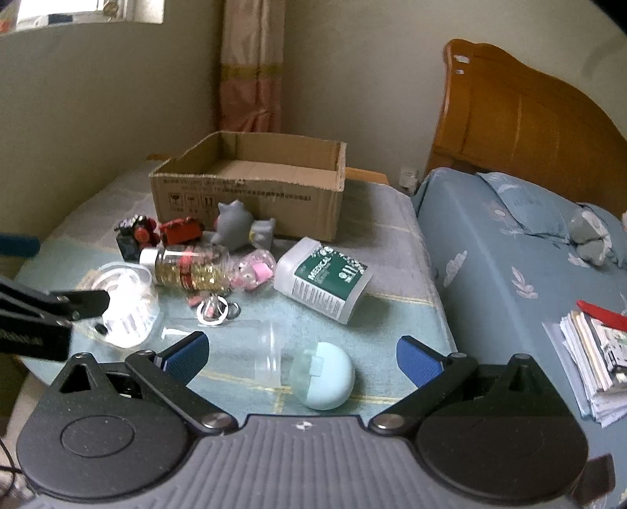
**Please tell me the depth of the mint-green case at (325, 373) as seen from the camera. I need it in centimetres. Digits only.**
21.5

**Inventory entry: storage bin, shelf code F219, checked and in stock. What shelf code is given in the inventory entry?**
F219

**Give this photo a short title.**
Cluttered Table Beside a Bed

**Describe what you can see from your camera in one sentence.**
My gripper faces a cloth-covered table holding an open cardboard box, a white bottle with a green label, small toys and clear containers, with a blue-covered bed to the right.

**Find the depth of the point at (404, 286). I need it in centimetres. Digits only.**
33.4

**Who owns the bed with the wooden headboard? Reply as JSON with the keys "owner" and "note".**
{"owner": null, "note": "The photo can't show who owns the bed."}

**What distance separates the point at (390, 100) from the point at (275, 29) (centimetres)? Digits only.**
60.8

